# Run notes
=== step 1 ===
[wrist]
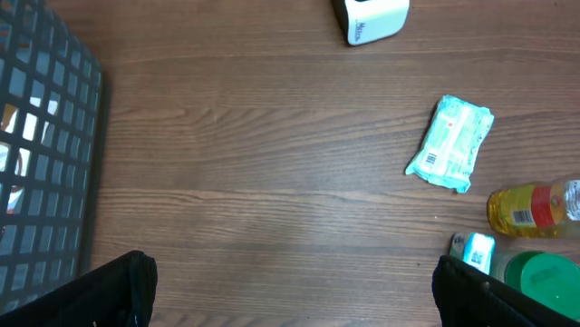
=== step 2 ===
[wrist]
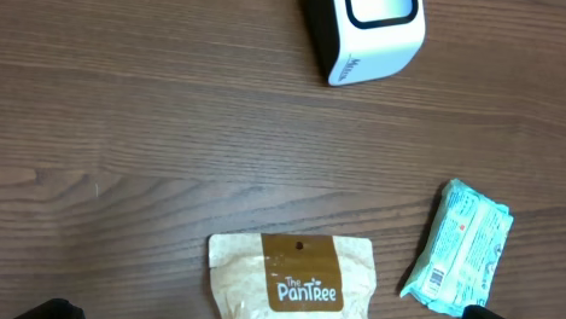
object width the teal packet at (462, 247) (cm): 7
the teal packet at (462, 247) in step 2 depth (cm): 37
